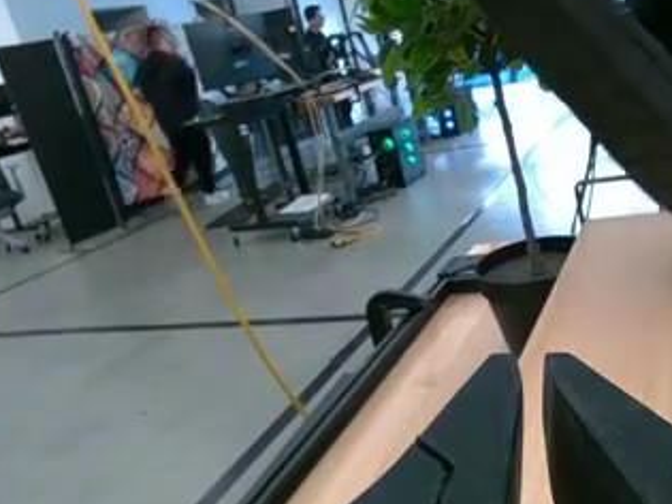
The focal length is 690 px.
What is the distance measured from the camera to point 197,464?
249.4 centimetres

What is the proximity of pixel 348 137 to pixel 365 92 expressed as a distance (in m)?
0.46

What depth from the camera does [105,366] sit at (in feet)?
11.71

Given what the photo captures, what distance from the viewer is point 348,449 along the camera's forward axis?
0.60 meters

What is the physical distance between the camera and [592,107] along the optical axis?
380mm

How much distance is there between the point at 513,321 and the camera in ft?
2.10

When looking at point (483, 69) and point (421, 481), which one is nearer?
point (421, 481)

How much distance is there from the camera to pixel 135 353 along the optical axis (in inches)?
143.52

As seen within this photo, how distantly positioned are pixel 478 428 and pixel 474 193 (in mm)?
4668

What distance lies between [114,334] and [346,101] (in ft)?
8.00

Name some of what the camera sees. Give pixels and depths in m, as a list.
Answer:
- slide [628, 67]: 0.348 m

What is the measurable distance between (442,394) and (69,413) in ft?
9.41

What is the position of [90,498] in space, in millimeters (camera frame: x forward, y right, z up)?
(2494, -808, -830)

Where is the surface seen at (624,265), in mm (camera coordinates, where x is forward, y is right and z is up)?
(434, 191, -9)

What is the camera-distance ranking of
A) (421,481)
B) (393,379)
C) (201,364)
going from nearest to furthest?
(421,481)
(393,379)
(201,364)

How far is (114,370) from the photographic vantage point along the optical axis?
138.25 inches

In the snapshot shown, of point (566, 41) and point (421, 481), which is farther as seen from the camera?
point (566, 41)

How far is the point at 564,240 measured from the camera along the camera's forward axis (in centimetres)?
67.8
